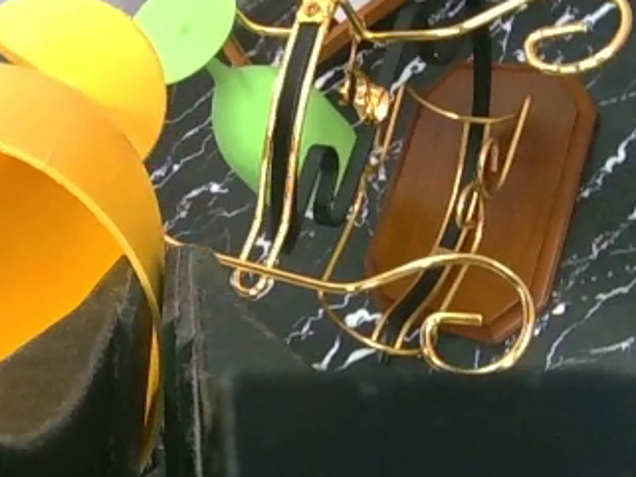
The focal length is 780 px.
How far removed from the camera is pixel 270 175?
0.359m

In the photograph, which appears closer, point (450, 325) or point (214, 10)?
point (214, 10)

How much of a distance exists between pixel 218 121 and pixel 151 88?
228 mm

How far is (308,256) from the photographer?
658mm

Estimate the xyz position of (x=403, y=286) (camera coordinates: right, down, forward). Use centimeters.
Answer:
(6.0, 3.4, 59.2)

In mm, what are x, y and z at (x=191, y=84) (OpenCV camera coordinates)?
(-130, -159, 784)

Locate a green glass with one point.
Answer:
[264,115]

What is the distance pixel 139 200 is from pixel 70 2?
150 mm

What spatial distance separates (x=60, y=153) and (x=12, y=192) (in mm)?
67

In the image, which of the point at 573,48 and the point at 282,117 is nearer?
the point at 282,117

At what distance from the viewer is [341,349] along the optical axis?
619 mm

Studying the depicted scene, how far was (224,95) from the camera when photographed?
472 millimetres

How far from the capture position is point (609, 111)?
592 mm

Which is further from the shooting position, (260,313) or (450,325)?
(260,313)

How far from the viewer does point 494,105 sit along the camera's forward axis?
0.617 metres

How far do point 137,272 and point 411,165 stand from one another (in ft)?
1.701

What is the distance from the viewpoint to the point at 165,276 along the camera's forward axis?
12.8 cm

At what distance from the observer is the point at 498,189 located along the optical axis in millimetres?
591
